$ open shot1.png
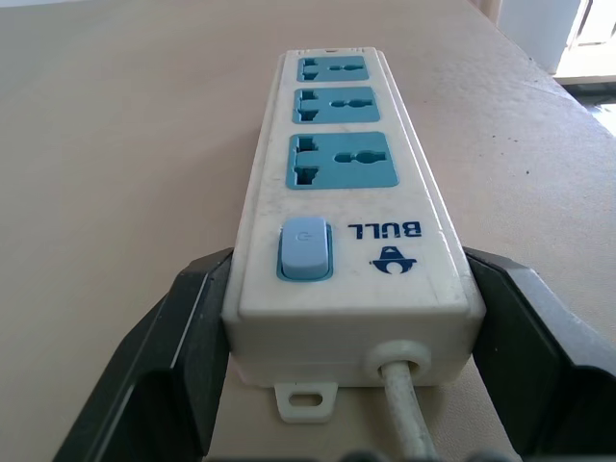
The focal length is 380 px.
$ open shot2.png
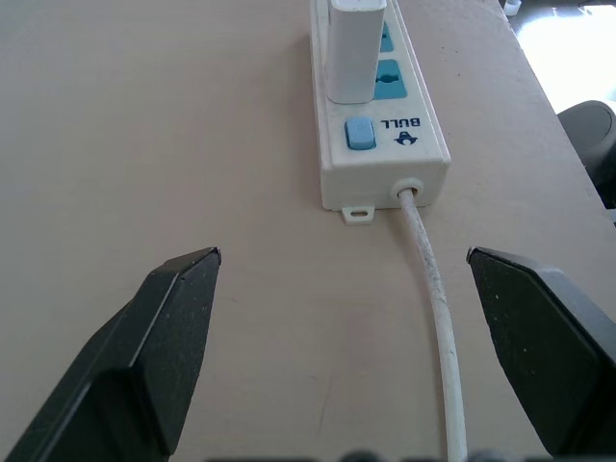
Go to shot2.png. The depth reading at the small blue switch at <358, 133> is 17 centimeters.
